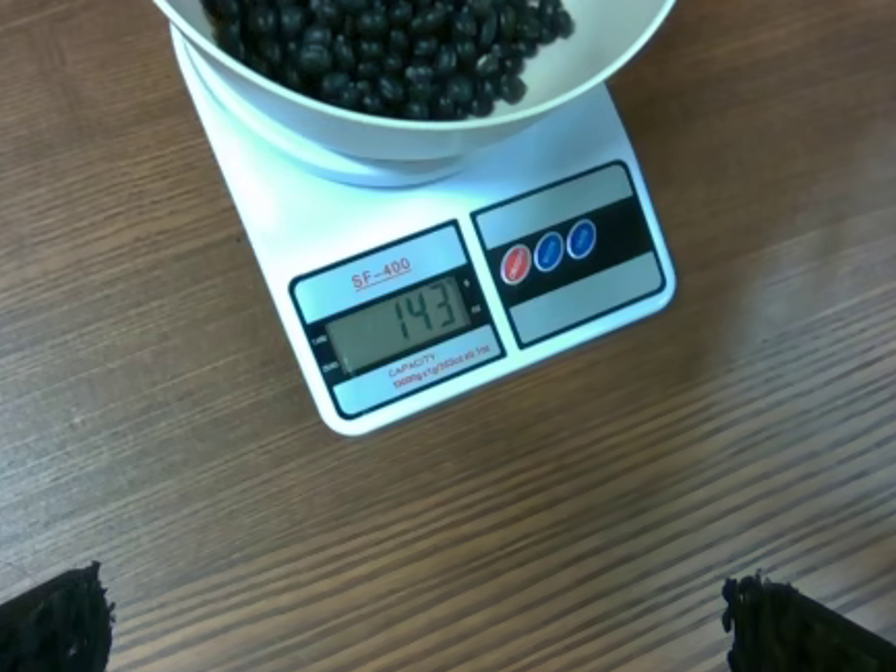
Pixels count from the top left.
1. In a straight line, how far is the display from the fingertips?
0.166 m
2. Is my end effector aligned on the bowl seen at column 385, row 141 inside 0.021 m?
no
3. The white scale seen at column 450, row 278, left or right of the fingertips, and how much?
right: 0.005 m
4. The bowl: still ahead of the fingertips after they advance 0.3 m in the direction they face?
no
5. Would moving the gripper 0.2 m in its pointing direction leave it still before the white scale?
no
